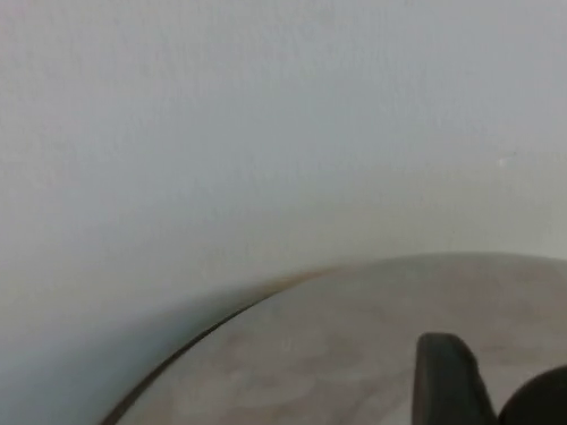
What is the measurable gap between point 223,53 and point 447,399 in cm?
11.2

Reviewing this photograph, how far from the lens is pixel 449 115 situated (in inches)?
8.62

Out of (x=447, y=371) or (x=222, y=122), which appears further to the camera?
(x=222, y=122)

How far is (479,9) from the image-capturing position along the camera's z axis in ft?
0.661

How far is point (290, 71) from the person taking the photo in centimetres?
18.4

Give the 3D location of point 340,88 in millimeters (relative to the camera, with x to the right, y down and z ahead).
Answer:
(16, -35, 194)

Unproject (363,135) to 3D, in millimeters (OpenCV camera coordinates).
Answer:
(24, -24, 208)

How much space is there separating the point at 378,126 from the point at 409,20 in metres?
0.032

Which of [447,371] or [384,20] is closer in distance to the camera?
[447,371]

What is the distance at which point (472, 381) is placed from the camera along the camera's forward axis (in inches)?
3.69

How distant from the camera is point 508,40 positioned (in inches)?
8.36

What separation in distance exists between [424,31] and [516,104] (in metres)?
0.052

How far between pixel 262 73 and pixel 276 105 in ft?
0.036

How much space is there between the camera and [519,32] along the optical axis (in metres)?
0.213

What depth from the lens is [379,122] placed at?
20.8 centimetres

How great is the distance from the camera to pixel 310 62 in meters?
0.185

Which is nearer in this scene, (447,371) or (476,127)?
(447,371)

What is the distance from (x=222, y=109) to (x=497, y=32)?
90mm

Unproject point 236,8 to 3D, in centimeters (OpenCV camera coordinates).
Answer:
(-1.1, -5.0, 16.8)

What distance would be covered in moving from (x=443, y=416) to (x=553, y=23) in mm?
171

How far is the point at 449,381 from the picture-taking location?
93mm
